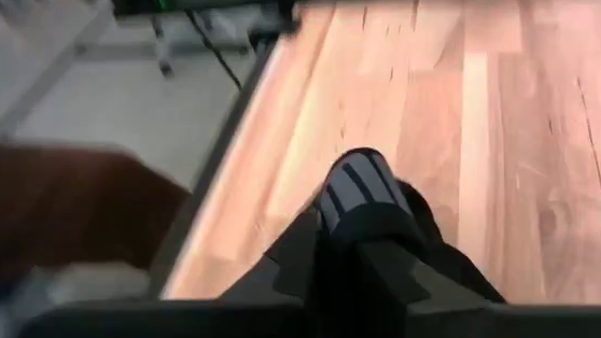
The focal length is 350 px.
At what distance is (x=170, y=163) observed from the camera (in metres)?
1.360

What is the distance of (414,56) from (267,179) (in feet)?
0.568

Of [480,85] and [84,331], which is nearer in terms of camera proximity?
[84,331]

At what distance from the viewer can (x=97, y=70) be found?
1.921 metres

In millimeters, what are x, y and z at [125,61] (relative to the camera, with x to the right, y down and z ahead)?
(-963, -589, 1894)

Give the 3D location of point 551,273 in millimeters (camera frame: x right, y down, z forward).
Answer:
(138, 58, 192)

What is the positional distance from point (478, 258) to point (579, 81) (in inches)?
6.38

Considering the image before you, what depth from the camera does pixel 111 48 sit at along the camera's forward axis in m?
2.018

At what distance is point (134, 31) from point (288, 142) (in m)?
2.186

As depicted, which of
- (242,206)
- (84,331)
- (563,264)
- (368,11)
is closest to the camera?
(84,331)

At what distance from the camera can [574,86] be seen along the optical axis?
25.4 cm

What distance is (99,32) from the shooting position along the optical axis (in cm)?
219.6

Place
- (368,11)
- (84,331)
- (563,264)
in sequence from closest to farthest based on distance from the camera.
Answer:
1. (84,331)
2. (563,264)
3. (368,11)

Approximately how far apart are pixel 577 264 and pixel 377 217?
0.568ft

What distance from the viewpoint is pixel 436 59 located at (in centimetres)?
30.6

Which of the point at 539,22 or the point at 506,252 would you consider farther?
the point at 539,22

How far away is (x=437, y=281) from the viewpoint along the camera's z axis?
6.5 centimetres

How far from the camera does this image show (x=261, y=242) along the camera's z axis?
24.8 centimetres

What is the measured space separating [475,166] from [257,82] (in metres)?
0.216

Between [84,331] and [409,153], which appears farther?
[409,153]

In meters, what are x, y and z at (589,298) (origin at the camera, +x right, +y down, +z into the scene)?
(0.150, 0.068, 0.182)

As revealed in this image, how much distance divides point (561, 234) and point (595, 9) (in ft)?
0.704

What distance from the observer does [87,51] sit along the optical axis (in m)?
2.090
